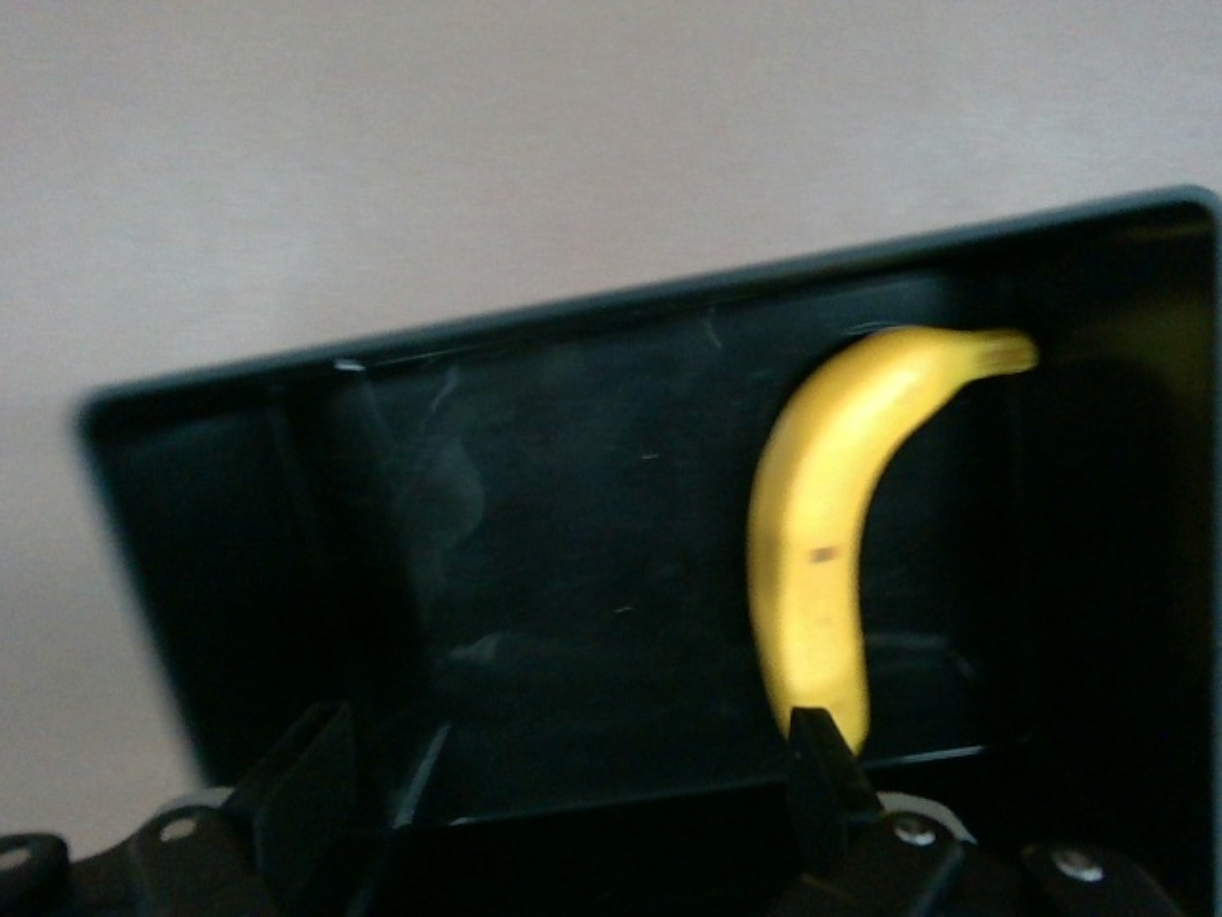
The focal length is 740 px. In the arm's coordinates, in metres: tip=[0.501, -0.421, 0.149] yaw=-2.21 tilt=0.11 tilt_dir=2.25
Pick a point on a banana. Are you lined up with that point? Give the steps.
Banana: at (821, 554)
Spot straight below the gripper: (603, 543)
Offset right in the picture ≈ 0.082 m
Offset up in the picture ≈ 0.007 m
Picture right, in the arm's axes = (cos(yaw), sin(yaw)) = (cos(-2.21), sin(-2.21)) = (-0.597, -0.803)
Picture up, in the arm's axes = (-sin(yaw), cos(yaw)) = (0.803, -0.597)
Move = offset right × picture right + offset up × picture up = 0.082 × (-0.597, -0.803) + 0.007 × (0.803, -0.597) = (-0.043, -0.070) m
New position = tip + move = (0.501, -0.421) + (-0.043, -0.070) = (0.458, -0.491) m
Length of the move = √((-0.043)² + (-0.070)²) = 0.082 m
Lined up (within 0.02 m)? 0.082 ≥ 0.02, so no
